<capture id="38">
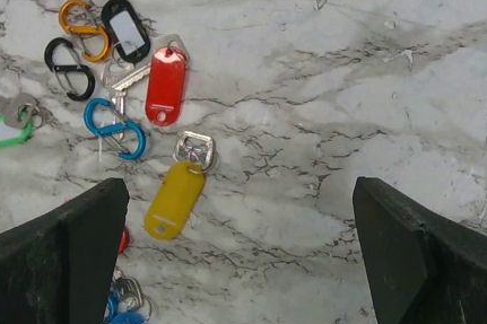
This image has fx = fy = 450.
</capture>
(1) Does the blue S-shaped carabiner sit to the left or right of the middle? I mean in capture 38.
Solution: left
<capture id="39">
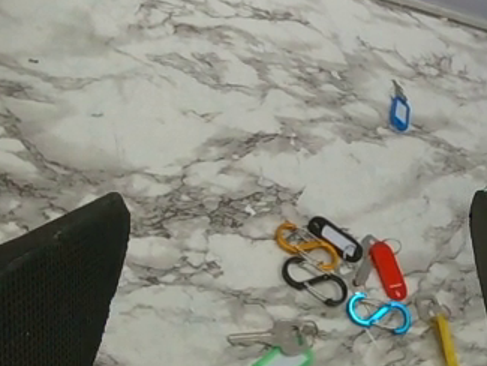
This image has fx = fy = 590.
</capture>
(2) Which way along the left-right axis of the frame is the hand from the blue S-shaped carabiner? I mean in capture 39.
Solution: left
